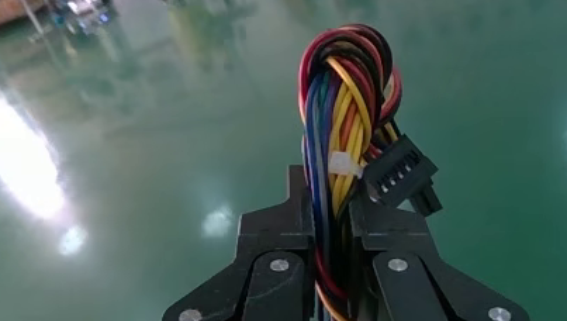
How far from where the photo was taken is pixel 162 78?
428.8 centimetres

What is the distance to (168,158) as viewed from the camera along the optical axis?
3.19 m

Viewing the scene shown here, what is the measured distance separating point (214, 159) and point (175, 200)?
1.040 ft

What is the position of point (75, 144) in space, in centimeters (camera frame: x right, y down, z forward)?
(-127.9, -9.8, 377.6)

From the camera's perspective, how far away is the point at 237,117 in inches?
132.16

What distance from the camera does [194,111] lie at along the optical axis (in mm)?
3588

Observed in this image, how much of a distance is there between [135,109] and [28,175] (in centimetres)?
78.2

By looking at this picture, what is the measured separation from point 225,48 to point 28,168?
158.5cm

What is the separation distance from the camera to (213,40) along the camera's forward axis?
4.68 metres

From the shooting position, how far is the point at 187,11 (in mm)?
5617

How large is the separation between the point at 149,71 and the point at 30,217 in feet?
5.58

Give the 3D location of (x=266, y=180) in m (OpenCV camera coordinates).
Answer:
(-0.074, 0.091, 2.700)

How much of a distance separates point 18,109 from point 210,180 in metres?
2.58

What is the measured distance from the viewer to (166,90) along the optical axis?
4.04 m

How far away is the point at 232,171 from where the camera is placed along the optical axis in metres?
2.86

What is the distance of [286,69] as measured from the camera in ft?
12.16

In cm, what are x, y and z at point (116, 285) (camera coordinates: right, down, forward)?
(-65.6, 48.9, 238.9)

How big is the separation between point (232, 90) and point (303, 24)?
915 millimetres
